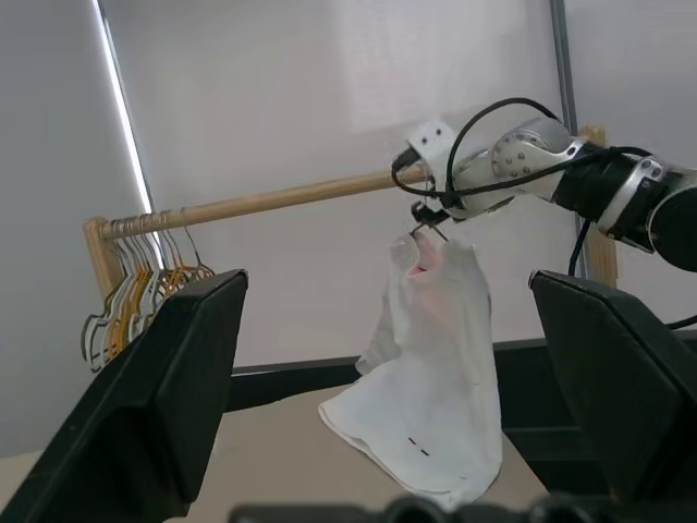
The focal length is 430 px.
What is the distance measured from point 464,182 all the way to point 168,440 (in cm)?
40.5

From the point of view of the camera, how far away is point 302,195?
69.8cm

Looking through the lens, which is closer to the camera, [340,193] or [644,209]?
[644,209]

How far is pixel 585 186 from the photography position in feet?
1.117

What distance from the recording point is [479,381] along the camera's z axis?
50.5 centimetres

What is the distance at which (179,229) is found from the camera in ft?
2.302

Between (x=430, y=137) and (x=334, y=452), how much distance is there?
0.396 metres

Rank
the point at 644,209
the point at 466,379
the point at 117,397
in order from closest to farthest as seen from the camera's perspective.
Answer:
the point at 117,397, the point at 644,209, the point at 466,379

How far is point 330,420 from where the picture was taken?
0.614 metres

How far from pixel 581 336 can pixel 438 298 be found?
1.579ft

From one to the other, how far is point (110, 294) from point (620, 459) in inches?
28.72

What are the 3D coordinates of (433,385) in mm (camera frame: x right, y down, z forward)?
(114, 164, 569)

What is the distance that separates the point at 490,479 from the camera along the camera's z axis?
434 mm

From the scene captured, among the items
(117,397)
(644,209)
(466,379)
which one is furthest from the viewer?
(466,379)

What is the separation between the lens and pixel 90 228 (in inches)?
26.30

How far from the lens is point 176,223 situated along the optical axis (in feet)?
2.249

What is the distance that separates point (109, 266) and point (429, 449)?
551 millimetres

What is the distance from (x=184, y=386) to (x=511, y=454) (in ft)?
1.603

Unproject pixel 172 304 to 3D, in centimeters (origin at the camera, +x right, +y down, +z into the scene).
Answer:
(-3.2, 0.8, 7.7)

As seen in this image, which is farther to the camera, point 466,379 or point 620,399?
point 466,379

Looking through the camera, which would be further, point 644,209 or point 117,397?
point 644,209

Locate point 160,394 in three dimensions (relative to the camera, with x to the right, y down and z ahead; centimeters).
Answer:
(-2.7, 1.9, 6.1)

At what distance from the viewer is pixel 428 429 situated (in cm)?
53.9
